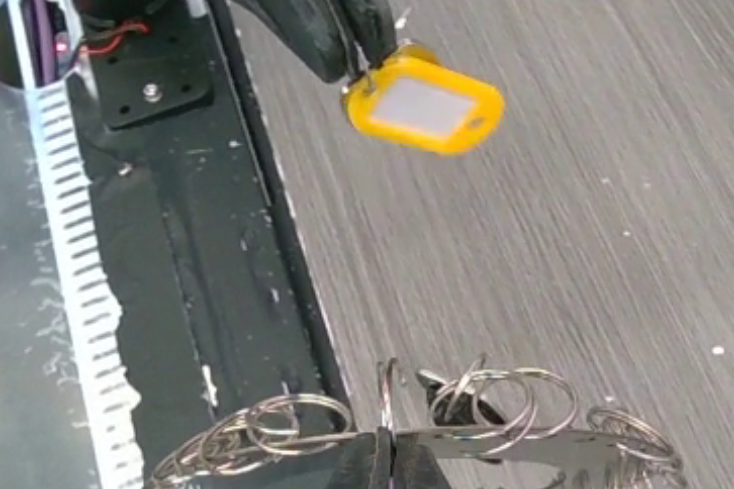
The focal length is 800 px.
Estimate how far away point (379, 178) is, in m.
0.458
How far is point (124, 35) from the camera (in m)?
0.500
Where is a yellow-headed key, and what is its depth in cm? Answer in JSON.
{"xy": [421, 104], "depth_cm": 17.7}
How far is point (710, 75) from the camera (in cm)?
45.6
